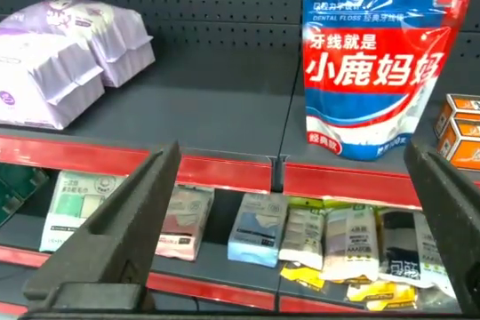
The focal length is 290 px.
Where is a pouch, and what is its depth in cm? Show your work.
Location: (376, 76)
Endpoints: (303, 80), (436, 80)
Apparent span = 436 − 303 = 133 px
True span ≈ 13.3 cm
Depth = focal length × true span / apparent span = 290 × 13.3 / 133 = 29.0 cm
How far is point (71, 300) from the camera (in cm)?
6.0
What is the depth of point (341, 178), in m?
0.323
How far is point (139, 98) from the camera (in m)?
0.444
